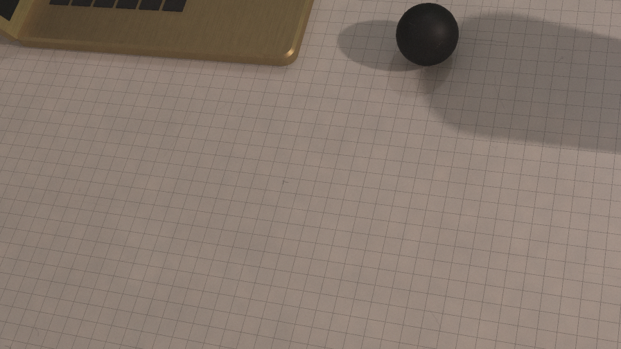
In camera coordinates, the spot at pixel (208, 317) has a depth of forty-nine centimetres.
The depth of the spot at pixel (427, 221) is forty-nine centimetres.
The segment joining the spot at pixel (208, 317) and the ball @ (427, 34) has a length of twenty-two centimetres.
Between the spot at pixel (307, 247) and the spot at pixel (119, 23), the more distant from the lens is the spot at pixel (119, 23).
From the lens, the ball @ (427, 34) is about fifty-one centimetres away.
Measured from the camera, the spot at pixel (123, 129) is fifty-seven centimetres away.
